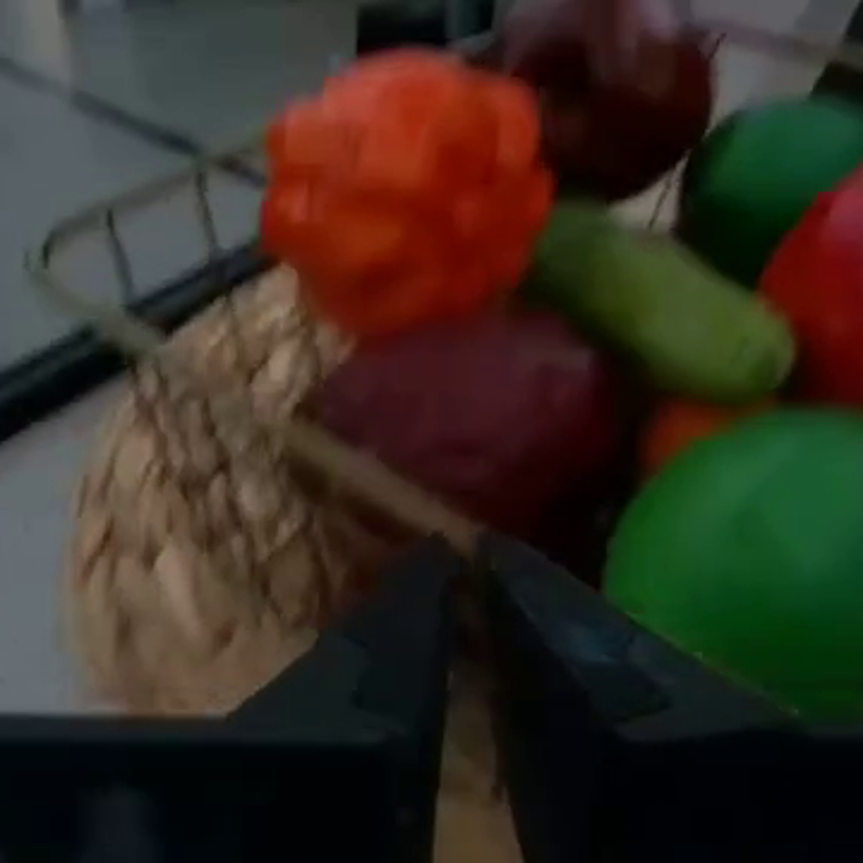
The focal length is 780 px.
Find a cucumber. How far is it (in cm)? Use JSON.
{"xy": [662, 303], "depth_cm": 19.2}
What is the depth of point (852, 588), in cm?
13.9
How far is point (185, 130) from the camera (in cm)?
262.2
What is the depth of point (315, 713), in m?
0.059
